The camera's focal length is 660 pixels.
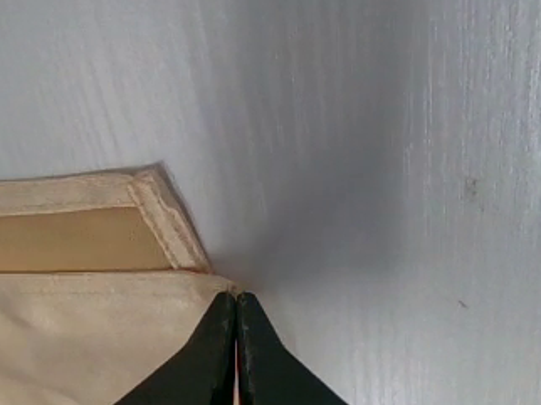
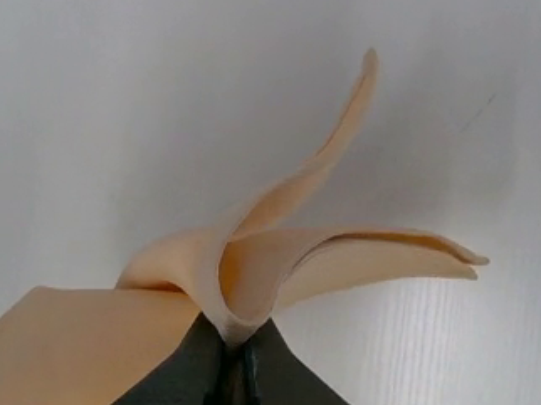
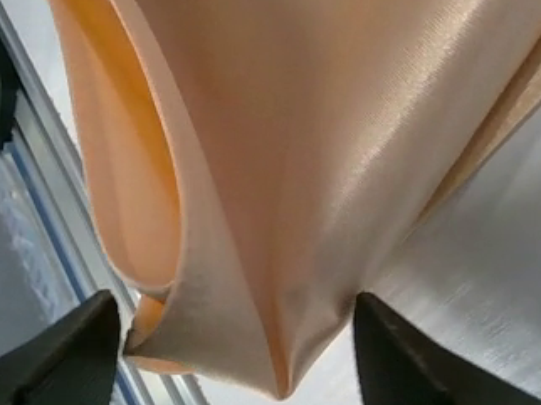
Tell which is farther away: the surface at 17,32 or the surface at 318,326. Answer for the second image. surface at 17,32
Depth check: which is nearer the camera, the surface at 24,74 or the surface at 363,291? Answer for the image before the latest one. surface at 363,291
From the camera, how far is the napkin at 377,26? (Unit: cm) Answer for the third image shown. 15.0
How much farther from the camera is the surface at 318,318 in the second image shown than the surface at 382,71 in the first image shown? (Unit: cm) 33.0
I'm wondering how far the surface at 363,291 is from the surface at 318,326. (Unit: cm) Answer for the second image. 4.1
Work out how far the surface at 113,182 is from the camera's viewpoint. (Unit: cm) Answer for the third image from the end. 15.0
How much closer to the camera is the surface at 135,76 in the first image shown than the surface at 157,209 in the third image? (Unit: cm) 3.2
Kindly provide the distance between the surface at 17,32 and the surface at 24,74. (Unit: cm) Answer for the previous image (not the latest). 3.5
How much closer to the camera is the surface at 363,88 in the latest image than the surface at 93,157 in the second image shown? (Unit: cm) 36.1
